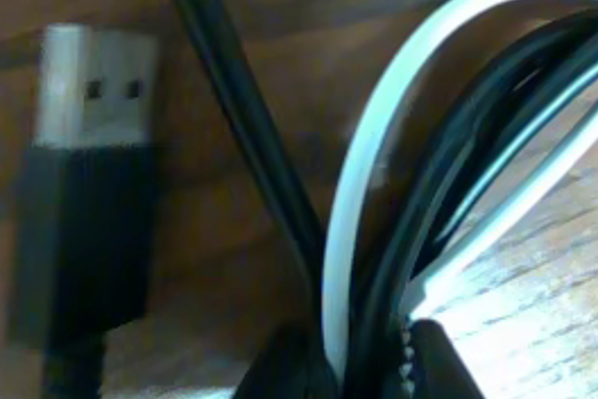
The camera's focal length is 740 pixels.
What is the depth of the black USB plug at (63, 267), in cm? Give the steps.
True span ≈ 1.5 cm
Edge pixels: (14, 263), (147, 274)
Apparent span = sqrt((147 - 14)^2 + (274 - 263)^2) = 133 px
Distance = focal length * true span / apparent span = 740 * 1.5 / 133 = 8.3 cm
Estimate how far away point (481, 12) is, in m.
0.093
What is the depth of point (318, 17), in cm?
8.8
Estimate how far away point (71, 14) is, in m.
0.081
